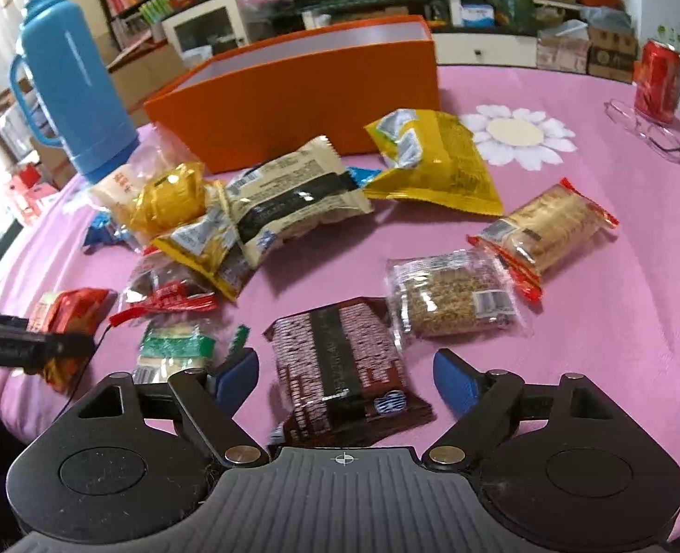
### Is it the dark brown snack bar at pixel 341,367 or pixel 394,42 that's closer to the camera?
the dark brown snack bar at pixel 341,367

### Hey, which is nearer the camera, pixel 500,19 or pixel 152,102?
pixel 152,102

### distance camera pixel 170,289
19.5 cm

### Relative to the camera, is pixel 394,429 farther off than pixel 304,66? True or false?
false

### How far do you reckon pixel 394,42 is from pixel 152,102?
23.6 cm

### What distance is pixel 576,320 from the camera at?
15.6 cm

